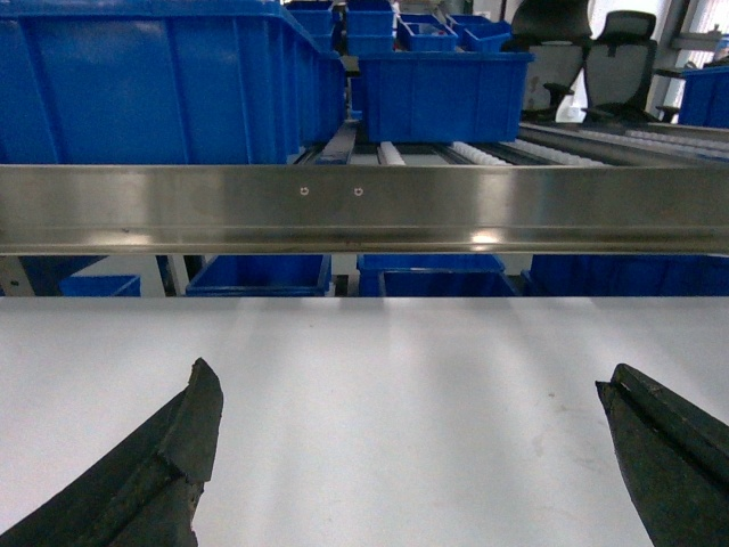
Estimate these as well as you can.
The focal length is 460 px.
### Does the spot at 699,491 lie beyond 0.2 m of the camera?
No.

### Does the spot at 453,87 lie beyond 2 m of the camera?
No.

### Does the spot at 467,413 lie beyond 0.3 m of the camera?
Yes.

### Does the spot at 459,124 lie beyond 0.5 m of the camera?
Yes.

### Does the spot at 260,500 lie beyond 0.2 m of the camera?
Yes.

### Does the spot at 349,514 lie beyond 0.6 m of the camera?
No.

